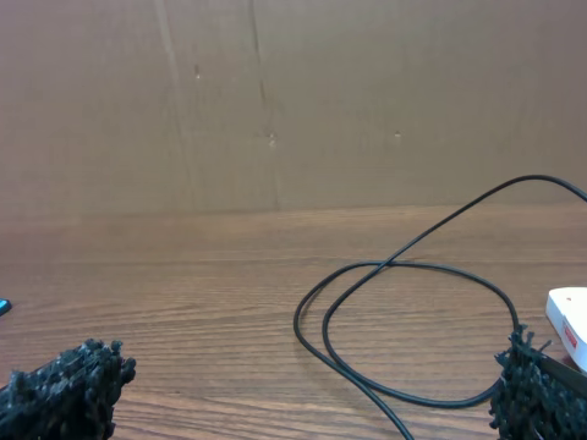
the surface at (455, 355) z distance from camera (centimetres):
33.5
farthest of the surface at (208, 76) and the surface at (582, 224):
surface at (208, 76)
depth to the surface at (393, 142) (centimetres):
58.8
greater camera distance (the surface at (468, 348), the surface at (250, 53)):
surface at (250, 53)
